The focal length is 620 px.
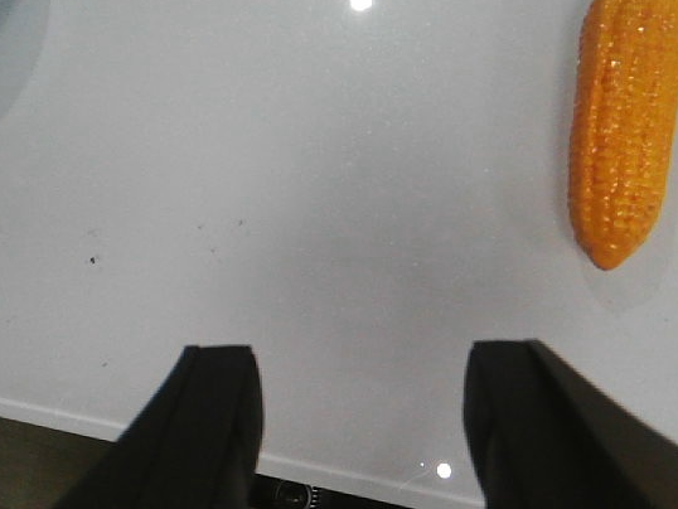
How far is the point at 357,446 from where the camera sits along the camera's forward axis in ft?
0.98

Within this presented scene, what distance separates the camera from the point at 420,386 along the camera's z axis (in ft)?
0.98

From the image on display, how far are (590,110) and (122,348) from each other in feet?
0.84

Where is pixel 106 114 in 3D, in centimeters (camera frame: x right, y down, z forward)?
(-13.3, -8.1, 35.7)

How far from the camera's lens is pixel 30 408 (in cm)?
33.8

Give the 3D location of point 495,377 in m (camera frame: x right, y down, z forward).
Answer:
(0.025, 0.020, 0.102)

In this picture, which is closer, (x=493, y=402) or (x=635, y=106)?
(x=493, y=402)

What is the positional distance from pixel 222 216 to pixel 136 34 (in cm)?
12.5

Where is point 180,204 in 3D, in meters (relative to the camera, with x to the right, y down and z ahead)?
(-0.086, -0.027, 0.338)

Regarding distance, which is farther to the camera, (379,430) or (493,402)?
(379,430)

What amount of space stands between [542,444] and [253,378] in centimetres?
4.8

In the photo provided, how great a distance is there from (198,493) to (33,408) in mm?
303

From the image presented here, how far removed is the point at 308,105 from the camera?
0.33m

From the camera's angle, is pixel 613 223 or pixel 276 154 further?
pixel 276 154

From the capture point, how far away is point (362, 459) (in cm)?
29.8

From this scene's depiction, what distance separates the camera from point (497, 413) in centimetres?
9.4

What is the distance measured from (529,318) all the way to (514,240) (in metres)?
0.04

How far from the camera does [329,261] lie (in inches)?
12.45

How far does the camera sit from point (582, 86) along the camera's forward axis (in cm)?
27.0

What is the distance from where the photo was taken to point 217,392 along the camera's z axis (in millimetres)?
97

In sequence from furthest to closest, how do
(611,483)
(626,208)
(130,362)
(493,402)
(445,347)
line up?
(130,362)
(445,347)
(626,208)
(493,402)
(611,483)

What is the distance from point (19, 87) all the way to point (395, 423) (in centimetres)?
29.2

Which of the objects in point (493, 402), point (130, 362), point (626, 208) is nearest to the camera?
point (493, 402)
